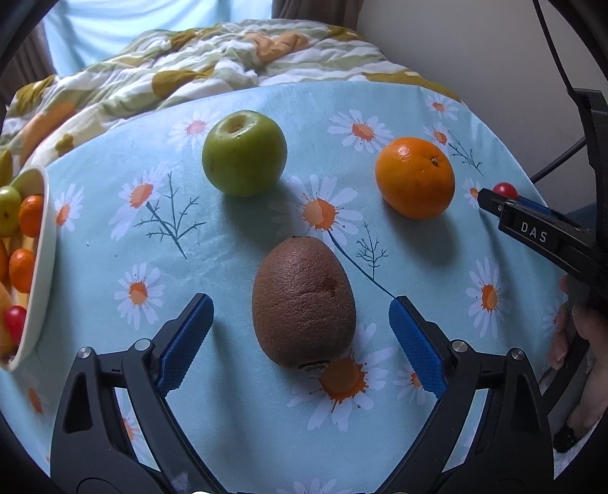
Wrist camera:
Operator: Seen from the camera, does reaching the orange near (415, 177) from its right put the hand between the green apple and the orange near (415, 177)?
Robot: No.
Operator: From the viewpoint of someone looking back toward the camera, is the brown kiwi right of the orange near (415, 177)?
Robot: Yes.
